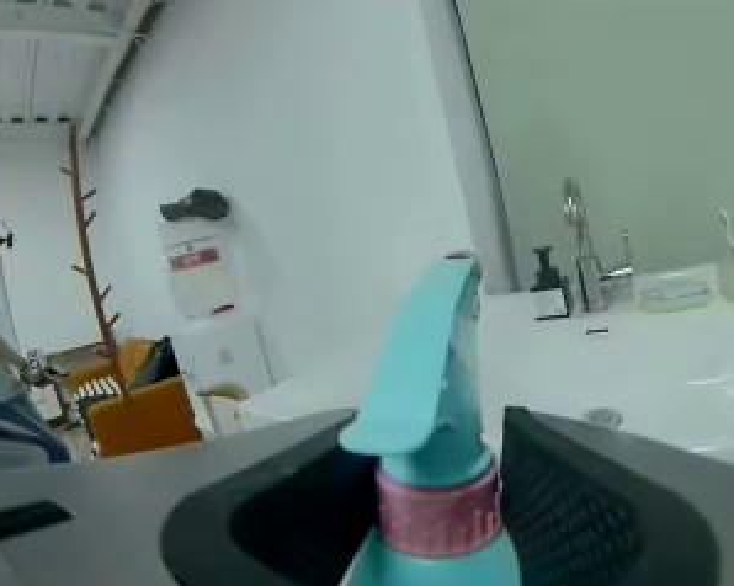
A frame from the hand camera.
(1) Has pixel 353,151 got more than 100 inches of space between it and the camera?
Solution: No
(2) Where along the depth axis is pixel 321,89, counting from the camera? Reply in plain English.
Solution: Estimated at 40.4 inches.
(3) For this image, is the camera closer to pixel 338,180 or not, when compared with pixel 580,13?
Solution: No
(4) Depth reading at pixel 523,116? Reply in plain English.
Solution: I'd estimate 31.1 inches.
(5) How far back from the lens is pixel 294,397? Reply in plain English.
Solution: Its depth is about 23.6 inches.
